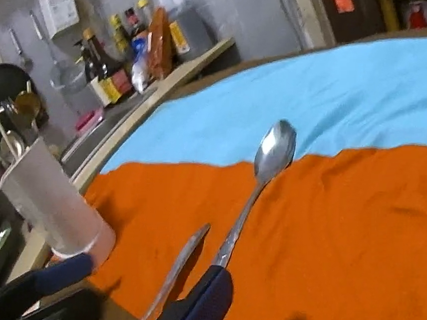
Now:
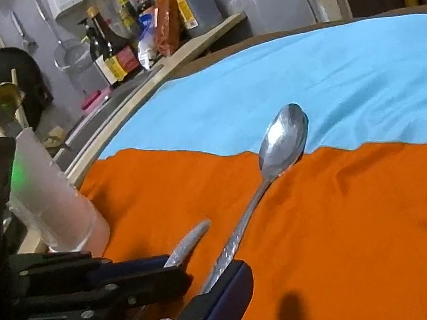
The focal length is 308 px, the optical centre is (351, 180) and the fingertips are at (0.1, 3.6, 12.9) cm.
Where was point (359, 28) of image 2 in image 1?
[340, 53]
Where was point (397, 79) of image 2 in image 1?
[372, 96]
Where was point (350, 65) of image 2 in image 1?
[332, 85]
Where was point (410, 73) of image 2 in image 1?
[383, 90]
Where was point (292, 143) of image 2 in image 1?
[283, 152]
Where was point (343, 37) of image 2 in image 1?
[326, 61]
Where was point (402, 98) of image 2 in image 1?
[375, 112]
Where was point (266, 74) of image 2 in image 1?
[258, 96]
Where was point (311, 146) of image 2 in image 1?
[299, 154]
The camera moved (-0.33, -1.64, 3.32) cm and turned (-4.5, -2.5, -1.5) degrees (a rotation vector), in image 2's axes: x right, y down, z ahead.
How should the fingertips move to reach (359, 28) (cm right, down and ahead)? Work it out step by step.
Match in image 1: (340, 53)
Lens distortion: too large to triangulate
Depth ≈ 25.6 cm
Right of the camera ≈ 0.7 cm
Down from the camera ≈ -13.9 cm
From the fingertips = (right, down, depth) − fingertips = (0.7, -13.9, 25.6) − (0.1, 3.6, 12.9) = (0.6, -17.5, 12.7) cm
Would closing now pinch that exact spot? no
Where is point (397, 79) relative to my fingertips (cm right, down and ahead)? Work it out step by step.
Match in image 1: (372, 96)
Lens distortion: small
Without the rotation = (372, 96) rotated by (4.5, 2.5, 1.5) degrees = (389, 70)
Parallax in y = 70 − 79 = -9 px, too small to triangulate
Depth ≈ 20.8 cm
Right of the camera ≈ 3.3 cm
Down from the camera ≈ -7.2 cm
From the fingertips = (right, down, depth) − fingertips = (3.3, -7.2, 20.8) − (0.1, 3.6, 12.9) = (3.2, -10.8, 7.9) cm
Would closing now pinch that exact spot? no
